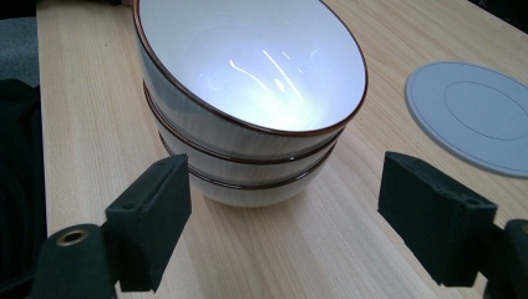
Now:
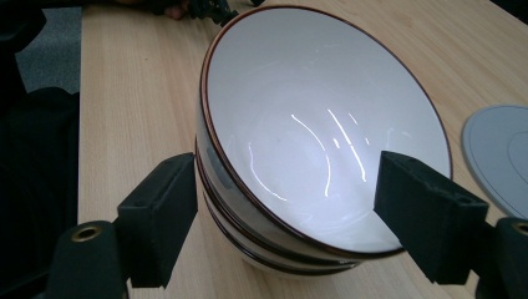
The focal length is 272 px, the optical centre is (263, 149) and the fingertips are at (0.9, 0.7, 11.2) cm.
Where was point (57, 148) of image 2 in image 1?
[21, 136]
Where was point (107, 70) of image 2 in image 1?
[66, 56]
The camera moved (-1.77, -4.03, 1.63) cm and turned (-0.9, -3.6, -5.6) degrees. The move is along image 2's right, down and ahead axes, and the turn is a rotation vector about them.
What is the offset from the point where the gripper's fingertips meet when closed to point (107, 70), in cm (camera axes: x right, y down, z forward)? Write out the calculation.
Match in image 1: (66, 56)
Lens distortion: small
With the camera's turn undone = (66, 56) rotated by (0.9, 3.6, 5.6) degrees = (100, 38)
Parallax in y = 38 - 70 = -32 px
Pixels from centre = 38 - 149 = -111 px
Depth = (focal length · move down - pixels from centre · move ahead) / parallax = (272 · (-4.03) - (-111) · 1.63) / (-32) = (-1096.16 - (-180.93)) / (-32) = -915.23 / (-32) = 28.6 cm
Right of the camera ≈ -16.5 cm
Down from the camera ≈ -8.4 cm
From the fingertips = (right, down, depth) - fingertips = (-16.5, -8.4, 28.6) - (0.9, 0.7, 11.2) = (-17.4, -9.1, 17.4) cm
Between the fingers? no
